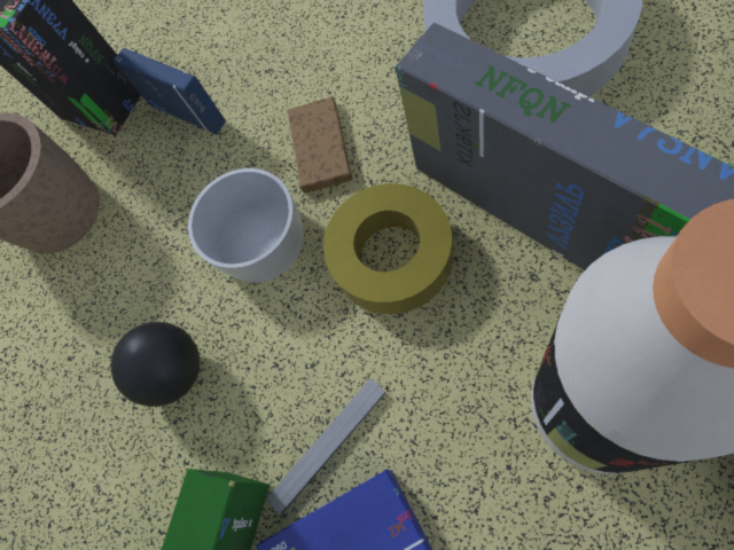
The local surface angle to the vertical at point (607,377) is 27°.
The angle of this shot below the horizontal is 67°.
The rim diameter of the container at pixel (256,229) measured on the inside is 5.0 cm.
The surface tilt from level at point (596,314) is 64°.
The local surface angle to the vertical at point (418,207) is 90°.
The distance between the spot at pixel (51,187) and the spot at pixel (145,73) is 7.8 cm.
